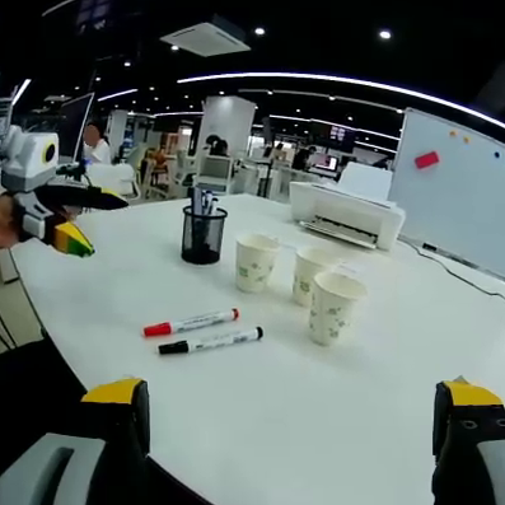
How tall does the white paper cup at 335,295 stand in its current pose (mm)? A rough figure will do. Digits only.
83
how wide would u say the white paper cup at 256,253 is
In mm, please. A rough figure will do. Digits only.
60
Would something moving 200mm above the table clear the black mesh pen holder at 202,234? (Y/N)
Y
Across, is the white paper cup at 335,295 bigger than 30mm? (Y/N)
Y
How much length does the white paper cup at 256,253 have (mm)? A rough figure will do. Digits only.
99
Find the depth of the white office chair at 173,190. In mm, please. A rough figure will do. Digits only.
4103
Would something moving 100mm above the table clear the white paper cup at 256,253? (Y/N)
Y
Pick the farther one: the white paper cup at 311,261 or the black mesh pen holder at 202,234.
black mesh pen holder
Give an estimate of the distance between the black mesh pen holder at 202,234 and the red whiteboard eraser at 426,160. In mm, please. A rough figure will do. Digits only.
1049
